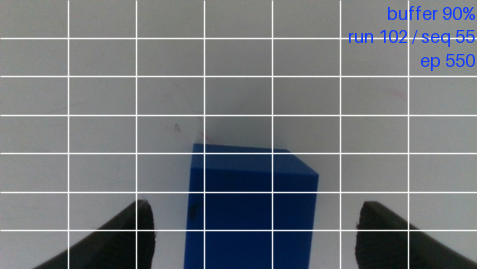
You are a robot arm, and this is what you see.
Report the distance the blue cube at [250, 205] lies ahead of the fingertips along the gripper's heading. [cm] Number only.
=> 0.9
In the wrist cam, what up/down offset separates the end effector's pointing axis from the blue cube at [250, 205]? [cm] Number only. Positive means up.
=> +0.3
